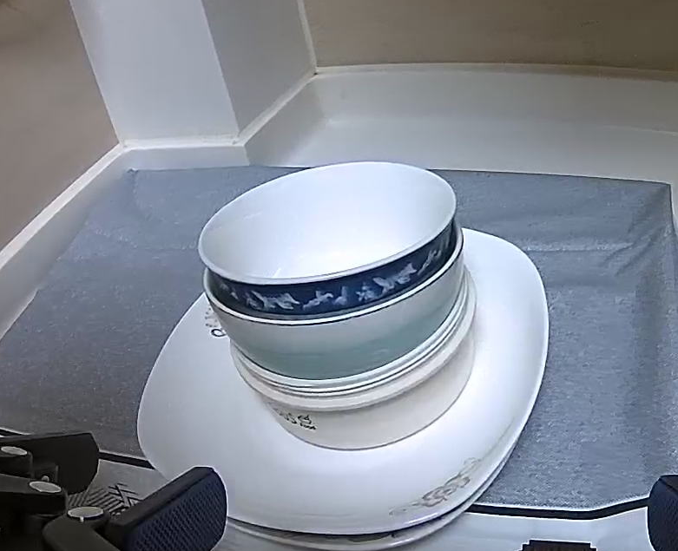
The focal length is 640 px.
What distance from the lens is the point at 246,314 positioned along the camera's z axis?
266 mm

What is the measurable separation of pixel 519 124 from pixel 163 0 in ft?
1.11

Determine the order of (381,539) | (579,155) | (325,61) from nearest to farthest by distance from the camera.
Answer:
(381,539) < (579,155) < (325,61)

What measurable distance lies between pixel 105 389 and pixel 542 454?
0.28m

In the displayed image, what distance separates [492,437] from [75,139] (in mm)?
450

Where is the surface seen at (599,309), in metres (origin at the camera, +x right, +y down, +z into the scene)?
(0.150, 0.018, 0.360)

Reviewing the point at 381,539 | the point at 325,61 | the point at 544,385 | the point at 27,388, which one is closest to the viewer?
the point at 381,539

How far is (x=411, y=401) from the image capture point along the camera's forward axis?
11.28 inches

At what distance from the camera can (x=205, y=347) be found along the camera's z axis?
0.37m

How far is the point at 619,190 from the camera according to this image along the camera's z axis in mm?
449

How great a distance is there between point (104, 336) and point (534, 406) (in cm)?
30.7

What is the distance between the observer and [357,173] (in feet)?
1.04

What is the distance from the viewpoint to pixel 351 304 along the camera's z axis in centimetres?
25.3

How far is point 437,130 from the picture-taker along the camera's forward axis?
0.62m

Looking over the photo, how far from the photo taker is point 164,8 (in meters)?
0.50

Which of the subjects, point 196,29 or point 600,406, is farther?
point 196,29

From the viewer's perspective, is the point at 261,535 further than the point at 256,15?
No

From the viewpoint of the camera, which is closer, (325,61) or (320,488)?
(320,488)

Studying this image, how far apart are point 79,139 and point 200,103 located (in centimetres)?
11.6

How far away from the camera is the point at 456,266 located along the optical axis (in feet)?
0.89

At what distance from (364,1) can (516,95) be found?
18.0 centimetres

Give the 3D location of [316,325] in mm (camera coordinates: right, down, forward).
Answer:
(-9, 19, 257)

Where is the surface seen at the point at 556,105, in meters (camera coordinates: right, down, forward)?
(0.198, -0.162, 0.579)
